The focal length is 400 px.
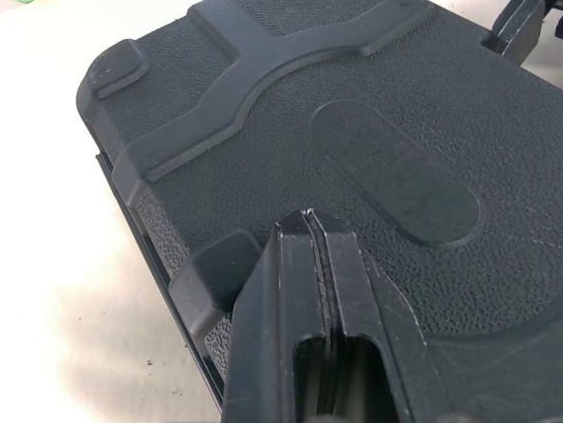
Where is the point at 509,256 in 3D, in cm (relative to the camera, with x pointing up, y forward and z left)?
(-1.1, 9.9, -5.7)

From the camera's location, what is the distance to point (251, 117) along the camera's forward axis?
133mm

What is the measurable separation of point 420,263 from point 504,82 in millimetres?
72

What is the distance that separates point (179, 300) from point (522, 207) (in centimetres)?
9.6

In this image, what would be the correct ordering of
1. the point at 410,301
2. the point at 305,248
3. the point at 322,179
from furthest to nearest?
the point at 322,179 → the point at 410,301 → the point at 305,248

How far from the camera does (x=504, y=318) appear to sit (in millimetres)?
88

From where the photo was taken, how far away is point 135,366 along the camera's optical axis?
141 millimetres

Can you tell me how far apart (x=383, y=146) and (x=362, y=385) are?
0.257 ft

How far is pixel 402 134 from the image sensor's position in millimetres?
123

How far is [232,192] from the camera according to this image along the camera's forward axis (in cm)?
12.0

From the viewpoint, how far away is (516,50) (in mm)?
152

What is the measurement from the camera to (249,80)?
140 millimetres

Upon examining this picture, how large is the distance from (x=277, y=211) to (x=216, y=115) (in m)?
0.042

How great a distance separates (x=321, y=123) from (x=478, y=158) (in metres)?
0.049

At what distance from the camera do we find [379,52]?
14.1 centimetres

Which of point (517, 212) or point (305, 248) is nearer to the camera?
point (305, 248)

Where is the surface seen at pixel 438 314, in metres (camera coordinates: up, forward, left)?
(-0.024, 0.091, -0.036)

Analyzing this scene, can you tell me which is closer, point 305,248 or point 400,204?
point 305,248

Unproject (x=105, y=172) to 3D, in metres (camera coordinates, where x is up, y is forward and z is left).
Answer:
(0.015, 0.151, 0.068)

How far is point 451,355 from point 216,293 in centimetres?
5.5

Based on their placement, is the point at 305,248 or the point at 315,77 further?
the point at 315,77

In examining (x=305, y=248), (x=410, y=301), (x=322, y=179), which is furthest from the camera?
(x=322, y=179)

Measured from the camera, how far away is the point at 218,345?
0.098m
